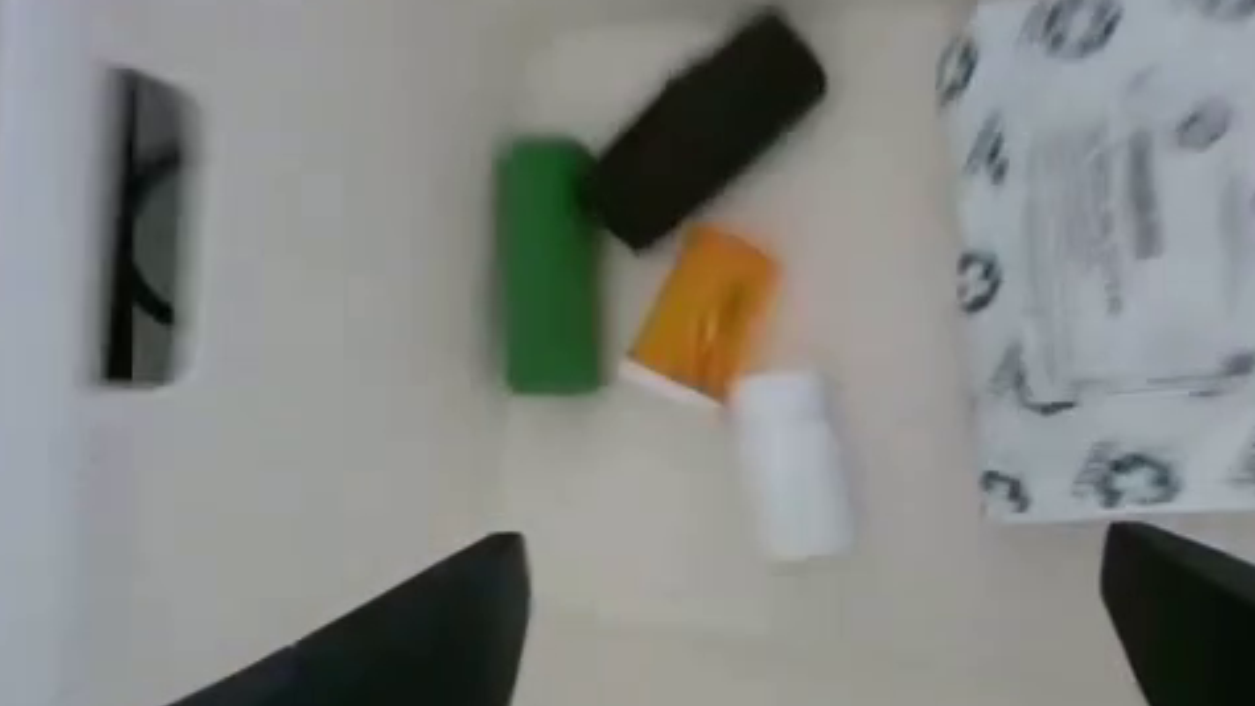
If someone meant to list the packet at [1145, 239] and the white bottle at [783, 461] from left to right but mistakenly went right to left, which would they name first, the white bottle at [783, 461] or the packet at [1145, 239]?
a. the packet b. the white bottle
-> a.
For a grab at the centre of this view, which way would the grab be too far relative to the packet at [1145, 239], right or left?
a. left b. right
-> a.
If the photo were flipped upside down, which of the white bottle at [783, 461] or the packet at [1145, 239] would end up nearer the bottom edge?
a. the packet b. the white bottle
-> a.
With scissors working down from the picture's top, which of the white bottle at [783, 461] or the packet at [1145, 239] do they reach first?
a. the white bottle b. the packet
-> b.
